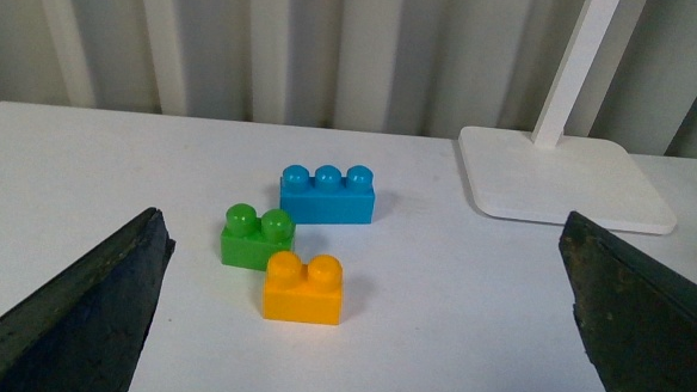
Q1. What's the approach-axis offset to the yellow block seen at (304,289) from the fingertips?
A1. 8 in

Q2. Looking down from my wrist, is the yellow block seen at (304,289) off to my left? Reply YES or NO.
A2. YES

